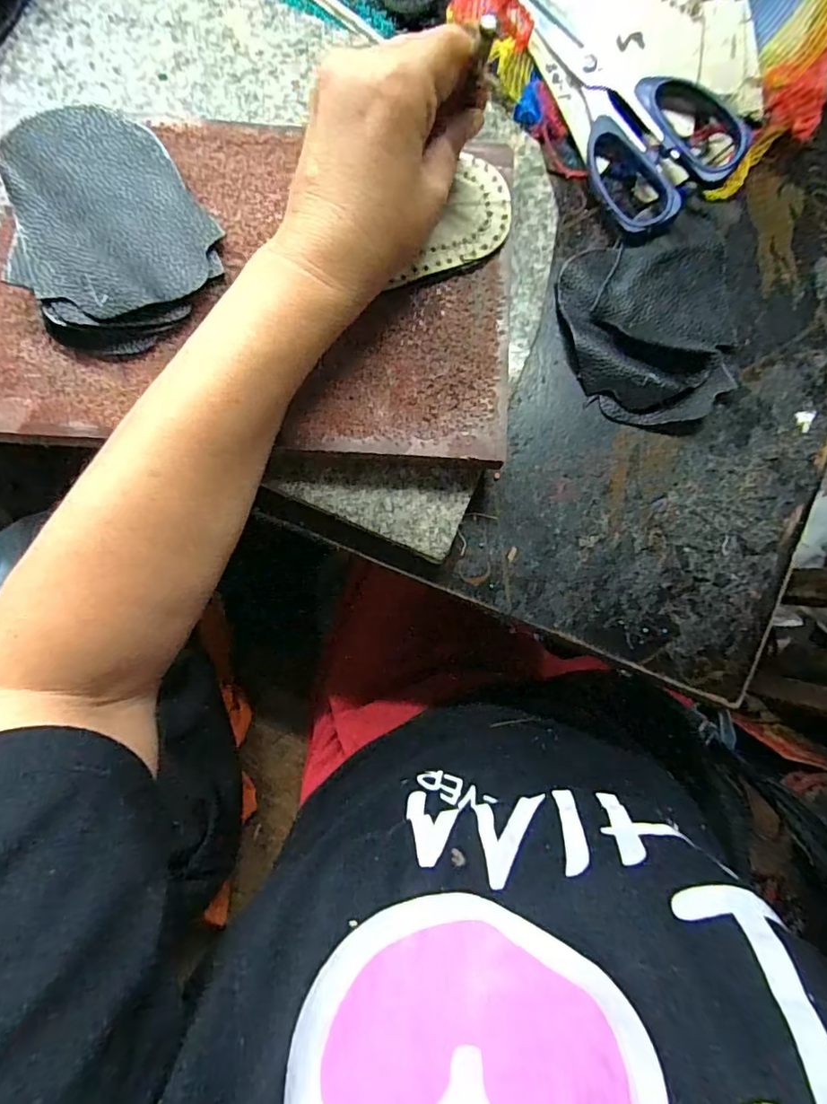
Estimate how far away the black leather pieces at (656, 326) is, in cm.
32.0
